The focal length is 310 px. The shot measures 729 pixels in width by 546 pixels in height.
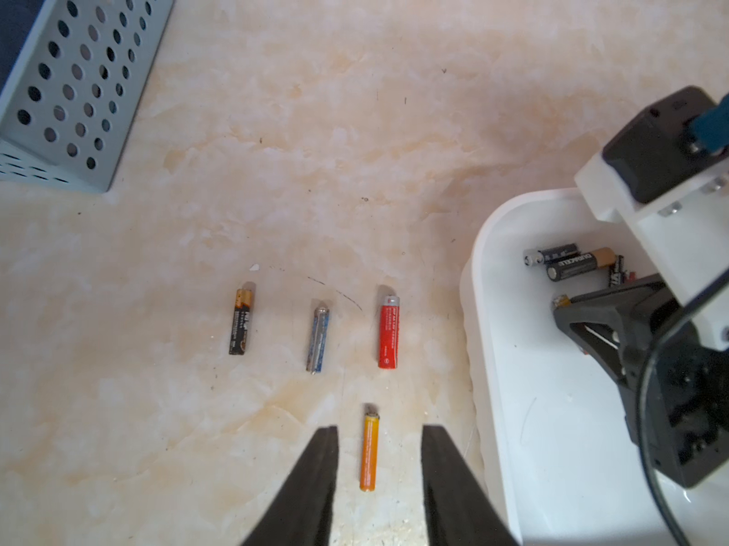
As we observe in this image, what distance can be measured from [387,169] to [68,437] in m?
0.287

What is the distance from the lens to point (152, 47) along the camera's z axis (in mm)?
264

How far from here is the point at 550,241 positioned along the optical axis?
9.53 inches

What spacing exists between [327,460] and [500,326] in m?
0.182

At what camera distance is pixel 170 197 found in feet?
0.809

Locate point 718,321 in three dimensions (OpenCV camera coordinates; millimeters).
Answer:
(139, 18, 115)

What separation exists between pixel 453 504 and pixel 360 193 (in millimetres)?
216

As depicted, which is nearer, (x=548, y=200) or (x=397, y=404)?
(x=548, y=200)

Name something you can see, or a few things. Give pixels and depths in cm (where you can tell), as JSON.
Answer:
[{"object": "storage box", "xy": [480, 331]}, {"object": "mottled beige table", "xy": [361, 142], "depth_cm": 26.0}, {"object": "light-blue basket", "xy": [68, 94], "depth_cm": 20.2}]

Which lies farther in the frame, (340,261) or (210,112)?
(210,112)

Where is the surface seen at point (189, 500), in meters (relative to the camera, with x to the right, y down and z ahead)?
(-0.113, 0.139, 0.205)

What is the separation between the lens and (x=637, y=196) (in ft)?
0.434

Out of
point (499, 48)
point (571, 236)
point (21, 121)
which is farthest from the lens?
point (499, 48)

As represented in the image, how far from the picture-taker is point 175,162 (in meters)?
0.252

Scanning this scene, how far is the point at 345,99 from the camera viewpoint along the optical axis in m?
0.268

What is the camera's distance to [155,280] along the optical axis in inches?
9.18

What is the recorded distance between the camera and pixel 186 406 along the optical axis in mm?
216

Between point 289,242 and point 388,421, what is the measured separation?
144 millimetres
